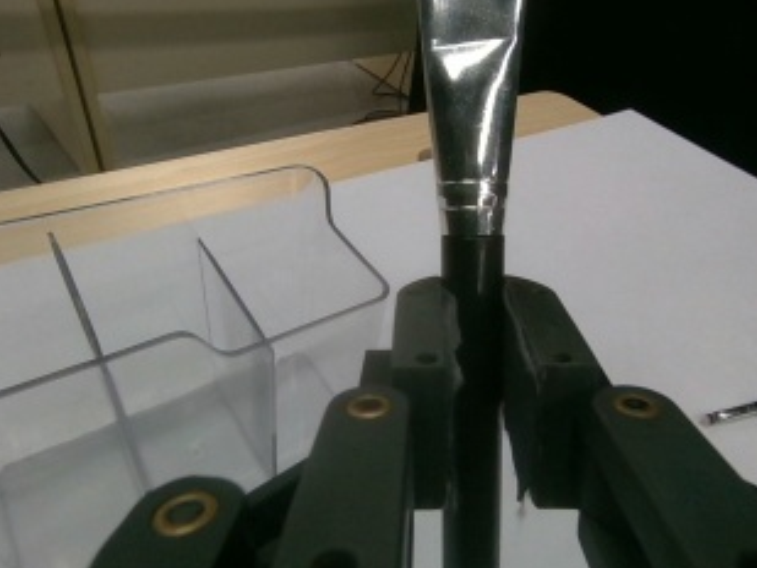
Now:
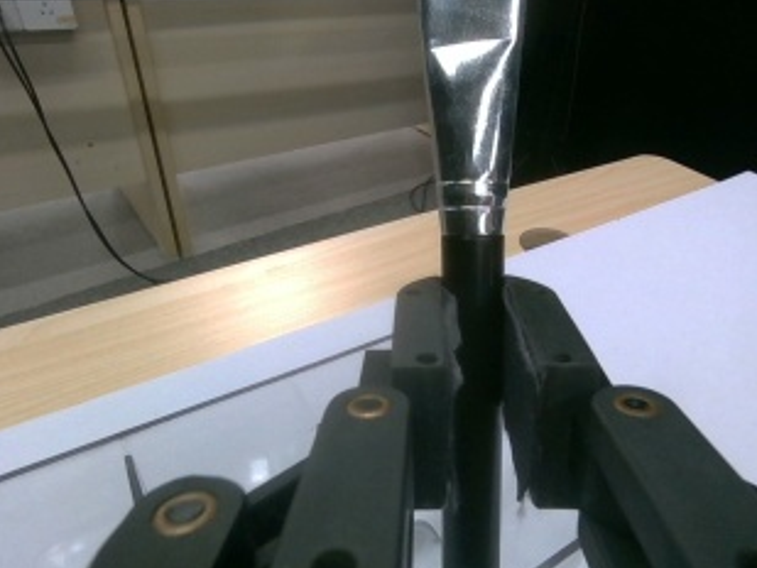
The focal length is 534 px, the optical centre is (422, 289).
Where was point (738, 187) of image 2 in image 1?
[622, 124]
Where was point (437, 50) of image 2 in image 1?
moved
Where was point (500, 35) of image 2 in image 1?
moved
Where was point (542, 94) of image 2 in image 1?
hidden
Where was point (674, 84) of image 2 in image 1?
[598, 31]
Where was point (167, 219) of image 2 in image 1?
[90, 142]
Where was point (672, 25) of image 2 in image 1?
out of view
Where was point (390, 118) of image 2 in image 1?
[327, 49]
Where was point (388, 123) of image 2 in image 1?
[324, 54]
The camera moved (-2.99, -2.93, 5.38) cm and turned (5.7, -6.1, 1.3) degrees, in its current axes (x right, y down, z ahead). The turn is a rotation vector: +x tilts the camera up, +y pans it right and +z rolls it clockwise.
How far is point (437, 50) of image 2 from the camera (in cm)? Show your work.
Same point in image 1: it moved, so can't triangulate
Depth ≈ 8.8 cm
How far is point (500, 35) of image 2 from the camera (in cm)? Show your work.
Same point in image 1: it moved, so can't triangulate
Depth ≈ 8.9 cm
